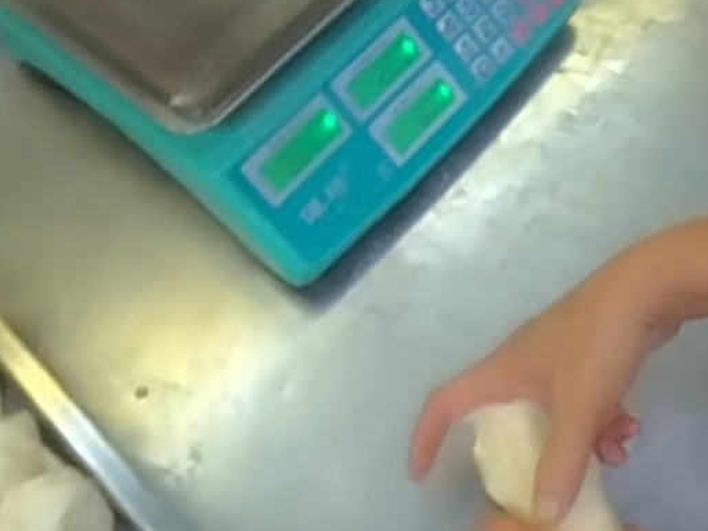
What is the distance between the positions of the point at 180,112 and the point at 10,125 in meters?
0.215

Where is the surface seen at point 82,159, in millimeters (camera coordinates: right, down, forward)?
(-177, -70, 681)

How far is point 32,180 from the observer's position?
2.249ft

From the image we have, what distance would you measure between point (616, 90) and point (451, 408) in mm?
273

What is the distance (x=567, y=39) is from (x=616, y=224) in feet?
0.466

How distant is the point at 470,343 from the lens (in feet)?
1.883

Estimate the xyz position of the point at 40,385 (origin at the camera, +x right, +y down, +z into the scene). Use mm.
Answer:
(-149, 57, 503)

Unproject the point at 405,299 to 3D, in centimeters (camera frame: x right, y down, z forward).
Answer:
(3.1, 2.0, 58.6)

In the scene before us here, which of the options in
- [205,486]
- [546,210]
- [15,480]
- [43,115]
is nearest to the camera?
[15,480]

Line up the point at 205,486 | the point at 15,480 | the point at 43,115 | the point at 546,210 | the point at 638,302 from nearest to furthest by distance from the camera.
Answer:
1. the point at 638,302
2. the point at 15,480
3. the point at 205,486
4. the point at 546,210
5. the point at 43,115

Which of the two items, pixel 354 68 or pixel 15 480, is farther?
pixel 354 68

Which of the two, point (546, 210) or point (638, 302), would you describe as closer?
point (638, 302)

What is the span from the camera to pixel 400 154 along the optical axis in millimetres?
594

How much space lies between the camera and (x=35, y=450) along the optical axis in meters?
0.508

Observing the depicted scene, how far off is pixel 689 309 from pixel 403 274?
8.18 inches

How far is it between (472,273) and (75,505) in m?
0.253

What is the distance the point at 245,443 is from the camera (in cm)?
55.5

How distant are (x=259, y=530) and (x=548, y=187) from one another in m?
0.268

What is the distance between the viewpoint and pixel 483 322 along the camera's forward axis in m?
0.580

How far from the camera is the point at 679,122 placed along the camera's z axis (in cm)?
62.5

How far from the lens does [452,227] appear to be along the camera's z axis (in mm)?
612

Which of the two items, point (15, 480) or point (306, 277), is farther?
point (306, 277)

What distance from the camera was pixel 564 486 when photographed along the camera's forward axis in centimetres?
43.3
